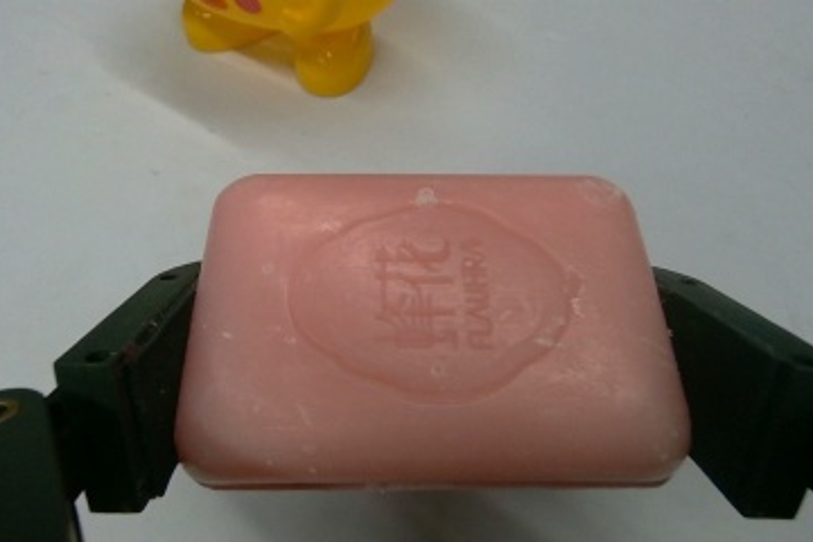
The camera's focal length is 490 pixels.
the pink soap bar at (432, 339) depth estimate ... 73 mm
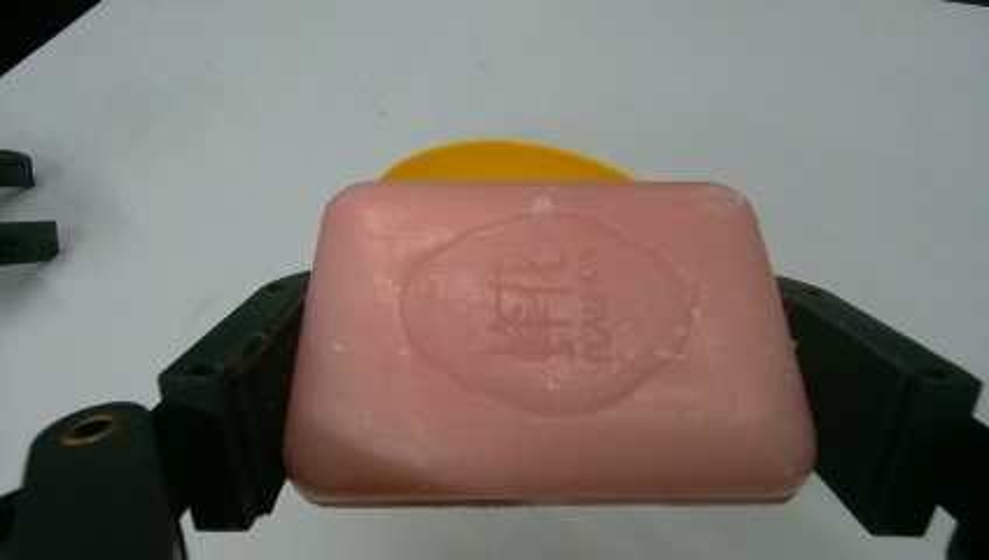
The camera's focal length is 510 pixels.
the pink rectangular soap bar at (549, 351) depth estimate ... 74 mm
